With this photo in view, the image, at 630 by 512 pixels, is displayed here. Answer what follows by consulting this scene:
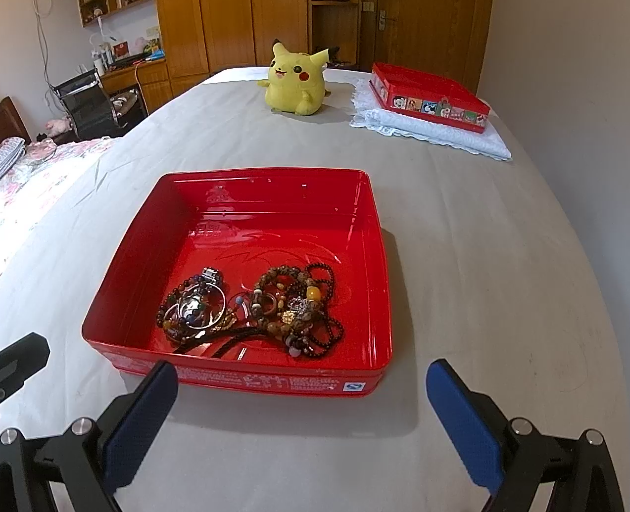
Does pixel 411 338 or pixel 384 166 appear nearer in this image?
pixel 411 338

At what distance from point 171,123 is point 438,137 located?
0.583 m

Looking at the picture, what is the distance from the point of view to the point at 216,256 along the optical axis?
1.089 feet

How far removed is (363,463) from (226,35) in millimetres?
2297

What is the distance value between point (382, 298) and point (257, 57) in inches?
82.95

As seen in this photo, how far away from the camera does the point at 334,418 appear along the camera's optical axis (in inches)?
8.56

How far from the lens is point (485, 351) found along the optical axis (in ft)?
0.838

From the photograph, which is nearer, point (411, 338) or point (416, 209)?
point (411, 338)

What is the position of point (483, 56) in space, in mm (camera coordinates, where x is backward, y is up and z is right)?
(-1831, 1691, 1412)

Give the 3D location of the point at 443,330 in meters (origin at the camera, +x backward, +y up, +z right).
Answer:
(-0.272, -0.071, 0.126)

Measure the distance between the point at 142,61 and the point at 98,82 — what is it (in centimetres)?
58.3

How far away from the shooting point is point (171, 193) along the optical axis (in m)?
0.342

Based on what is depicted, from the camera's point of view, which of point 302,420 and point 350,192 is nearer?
point 302,420

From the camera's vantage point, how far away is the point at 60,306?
27.5 centimetres

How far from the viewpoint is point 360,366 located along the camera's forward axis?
0.817 feet

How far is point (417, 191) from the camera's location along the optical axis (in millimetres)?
422

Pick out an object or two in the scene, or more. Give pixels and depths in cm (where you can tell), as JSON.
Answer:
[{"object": "white lace cloth", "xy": [440, 129]}, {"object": "yellow plush toy", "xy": [297, 84], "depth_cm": 53.1}, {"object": "red open tin", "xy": [376, 262]}]

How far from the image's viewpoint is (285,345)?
0.263 m
